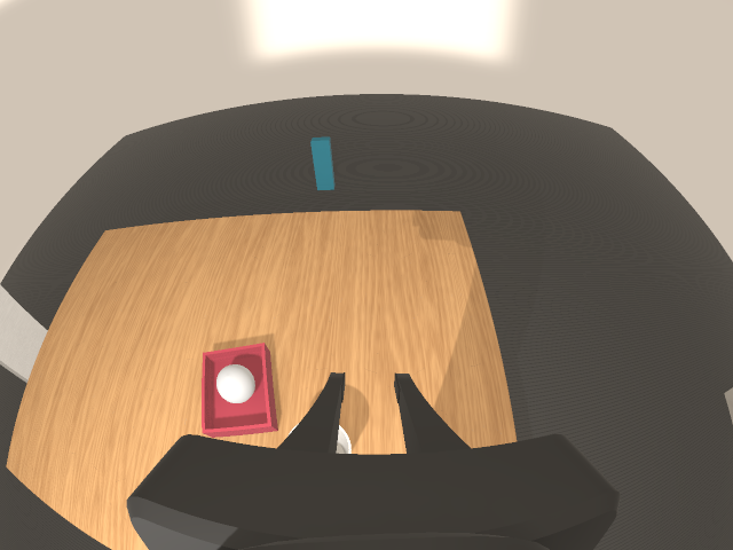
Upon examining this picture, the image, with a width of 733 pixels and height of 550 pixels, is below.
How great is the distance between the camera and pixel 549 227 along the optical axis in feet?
6.47

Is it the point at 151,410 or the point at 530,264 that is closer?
the point at 151,410

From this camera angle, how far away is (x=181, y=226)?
0.79 metres

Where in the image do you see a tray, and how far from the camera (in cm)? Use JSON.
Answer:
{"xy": [243, 411], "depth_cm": 45.5}

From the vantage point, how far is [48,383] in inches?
17.28

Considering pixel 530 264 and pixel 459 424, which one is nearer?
pixel 459 424

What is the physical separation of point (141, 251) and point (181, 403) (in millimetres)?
517

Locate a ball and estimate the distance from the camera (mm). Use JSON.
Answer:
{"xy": [235, 384], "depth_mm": 426}

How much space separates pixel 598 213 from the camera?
6.922 feet

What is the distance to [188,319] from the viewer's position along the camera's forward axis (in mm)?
580

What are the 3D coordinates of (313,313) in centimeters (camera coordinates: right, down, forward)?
(-10.4, 7.5, 58.9)

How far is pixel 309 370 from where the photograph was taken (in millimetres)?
511

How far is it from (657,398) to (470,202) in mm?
1882

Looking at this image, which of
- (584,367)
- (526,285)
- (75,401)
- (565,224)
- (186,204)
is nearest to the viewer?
(75,401)

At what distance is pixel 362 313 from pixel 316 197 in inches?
70.35

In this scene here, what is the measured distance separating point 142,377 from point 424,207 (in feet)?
6.43

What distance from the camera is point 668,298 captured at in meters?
1.50

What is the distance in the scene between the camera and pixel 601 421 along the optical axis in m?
1.08

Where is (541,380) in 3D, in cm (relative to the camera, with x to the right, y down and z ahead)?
(85.4, 51.8, 126.0)
